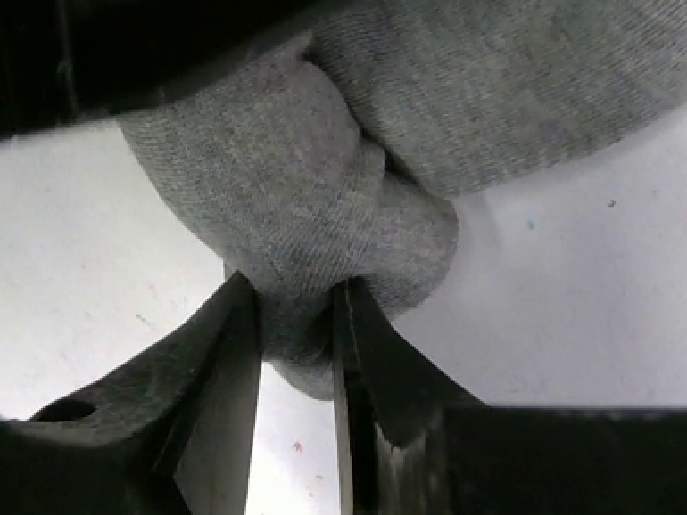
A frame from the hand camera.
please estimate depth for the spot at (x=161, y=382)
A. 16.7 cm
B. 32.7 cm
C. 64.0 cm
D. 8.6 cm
D
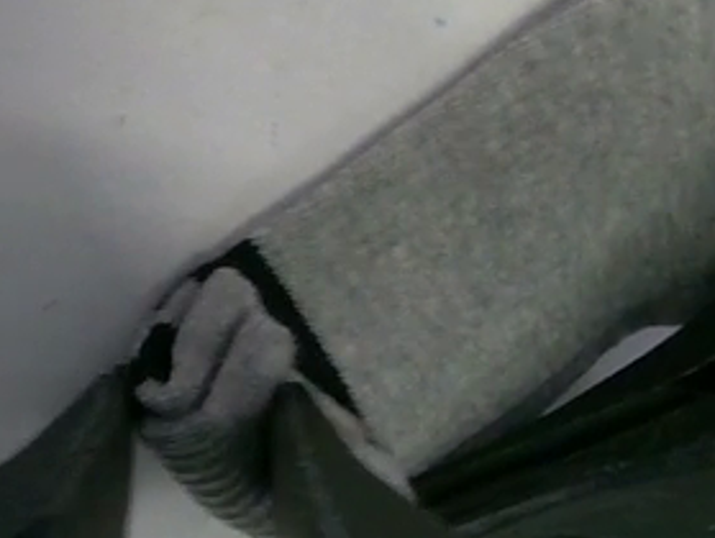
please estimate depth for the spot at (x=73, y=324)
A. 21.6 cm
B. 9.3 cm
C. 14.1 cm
C
